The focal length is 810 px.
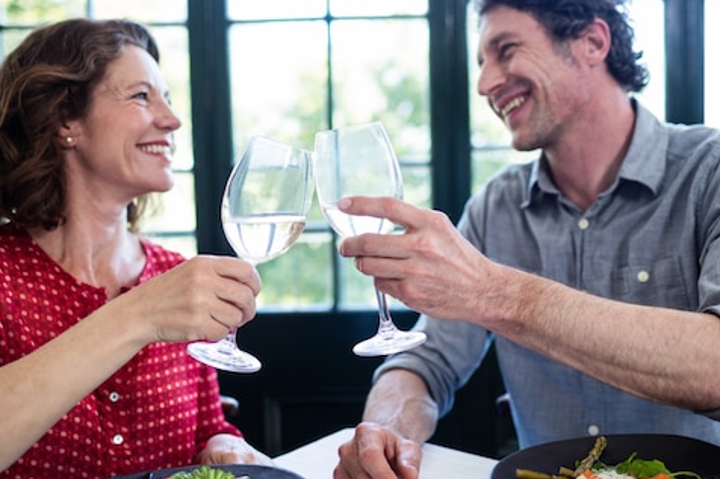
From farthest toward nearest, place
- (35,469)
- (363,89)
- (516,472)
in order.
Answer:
(363,89)
(35,469)
(516,472)

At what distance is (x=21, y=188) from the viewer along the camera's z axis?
5.21 ft

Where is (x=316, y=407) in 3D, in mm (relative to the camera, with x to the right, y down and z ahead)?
(-141, 549, 2649)

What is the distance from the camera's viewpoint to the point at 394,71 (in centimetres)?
264

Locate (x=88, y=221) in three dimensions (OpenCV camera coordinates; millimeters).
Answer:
(-553, -37, 1649)

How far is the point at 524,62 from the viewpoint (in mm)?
1796

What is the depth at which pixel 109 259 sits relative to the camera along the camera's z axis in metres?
1.66

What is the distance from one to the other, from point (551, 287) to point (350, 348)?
157 cm

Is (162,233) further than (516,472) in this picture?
Yes

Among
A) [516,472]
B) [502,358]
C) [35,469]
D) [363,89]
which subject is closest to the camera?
[516,472]

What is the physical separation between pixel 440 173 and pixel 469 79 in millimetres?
315

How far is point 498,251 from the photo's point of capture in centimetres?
177

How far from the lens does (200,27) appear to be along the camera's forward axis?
8.62ft

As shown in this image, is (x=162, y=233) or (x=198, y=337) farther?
(x=162, y=233)

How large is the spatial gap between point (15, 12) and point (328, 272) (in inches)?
53.6

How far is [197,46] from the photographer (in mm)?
2633

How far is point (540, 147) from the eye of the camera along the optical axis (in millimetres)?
1778

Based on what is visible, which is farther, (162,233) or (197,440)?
(162,233)

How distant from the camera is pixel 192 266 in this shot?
1.06m

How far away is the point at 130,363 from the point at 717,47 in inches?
81.2

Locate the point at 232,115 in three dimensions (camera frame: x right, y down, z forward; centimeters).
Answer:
(-42, -41, 267)

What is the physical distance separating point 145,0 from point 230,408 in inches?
60.0

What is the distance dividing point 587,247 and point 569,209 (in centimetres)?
11
